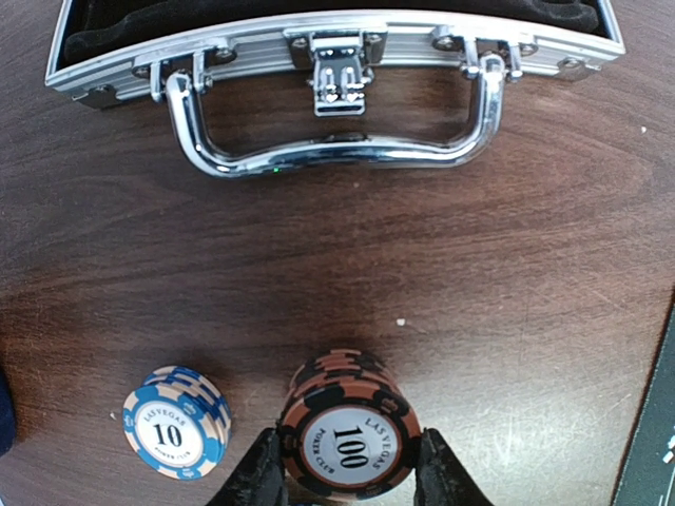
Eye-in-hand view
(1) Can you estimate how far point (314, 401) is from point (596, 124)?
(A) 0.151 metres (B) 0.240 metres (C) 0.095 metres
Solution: A
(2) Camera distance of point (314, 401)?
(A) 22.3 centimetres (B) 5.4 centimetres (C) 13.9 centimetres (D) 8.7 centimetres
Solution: D
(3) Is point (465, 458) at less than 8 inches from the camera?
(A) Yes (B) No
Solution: A
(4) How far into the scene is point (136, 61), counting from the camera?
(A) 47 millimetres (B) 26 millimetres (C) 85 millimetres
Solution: C
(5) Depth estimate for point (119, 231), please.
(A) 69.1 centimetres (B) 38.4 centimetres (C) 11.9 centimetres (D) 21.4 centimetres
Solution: C
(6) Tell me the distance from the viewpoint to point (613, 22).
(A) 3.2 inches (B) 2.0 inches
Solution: A
